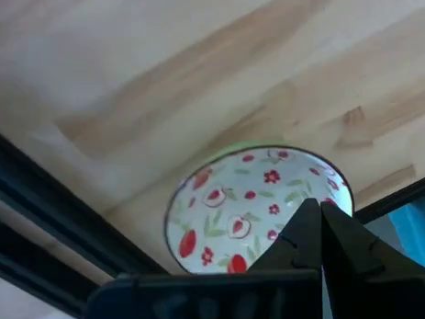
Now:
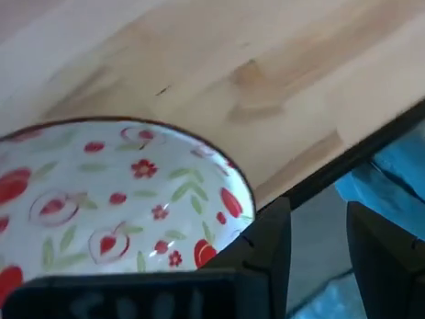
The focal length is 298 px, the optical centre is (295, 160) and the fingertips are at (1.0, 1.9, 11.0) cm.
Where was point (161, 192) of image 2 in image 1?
[278, 195]
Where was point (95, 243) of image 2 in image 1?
[230, 224]
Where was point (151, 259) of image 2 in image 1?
[264, 243]
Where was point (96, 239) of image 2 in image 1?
[232, 221]
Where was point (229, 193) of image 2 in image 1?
[334, 203]
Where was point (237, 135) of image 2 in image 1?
[337, 160]
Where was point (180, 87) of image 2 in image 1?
[306, 122]
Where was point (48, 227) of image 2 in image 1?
[210, 208]
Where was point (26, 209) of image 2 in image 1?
[202, 194]
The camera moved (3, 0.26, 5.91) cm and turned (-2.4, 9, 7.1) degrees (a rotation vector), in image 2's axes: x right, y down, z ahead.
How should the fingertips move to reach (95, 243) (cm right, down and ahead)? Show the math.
In image 1: (230, 224)
Lens distortion: small
With the camera's turn undone = (230, 224) rotated by (2.4, -9, -7.1) degrees = (188, 224)
Parallax in x = 188 - 95 = 93 px
Pixels from centre = 188 - 295 = -107 px
Depth = (focal length × move right - pixels from centre × move ahead) / parallax = (298 × 3 - (-107) × 5.91) / 93 = (894 - (-632.37)) / 93 = 1526.37 / 93 = 16.4 cm
Right of the camera = (x - centre x) × depth / focal length = (95 - 295) × 16.4 / 298 = -11.0 cm
Down from the camera = (y - centre y) × depth / focal length = (243 - 160) × 16.4 / 298 = 4.6 cm
Offset = (right, down, depth) - fingertips = (-11.0, 4.6, 16.4) - (1.0, 1.9, 11.0) = (-12.0, 2.7, 5.4) cm
Between the fingers? no
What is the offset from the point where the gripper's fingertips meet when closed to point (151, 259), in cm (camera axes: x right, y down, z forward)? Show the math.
In image 1: (264, 243)
Lens distortion: small
With the camera's turn undone = (264, 243) rotated by (2.4, -9, -7.1) degrees = (226, 238)
Parallax in x = 226 - 151 = 75 px
Pixels from centre = 226 - 295 = -69 px
Depth = (focal length × move right - pixels from centre × move ahead) / parallax = (298 × 3 - (-69) × 5.91) / 75 = (894 - (-407.79)) / 75 = 1301.79 / 75 = 17.4 cm
Right of the camera = (x - centre x) × depth / focal length = (151 - 295) × 17.4 / 298 = -8.4 cm
Down from the camera = (y - centre y) × depth / focal length = (259 - 160) × 17.4 / 298 = 5.8 cm
Offset = (right, down, depth) - fingertips = (-8.4, 5.8, 17.4) - (1.0, 1.9, 11.0) = (-9.4, 3.9, 6.4) cm
Between the fingers? no
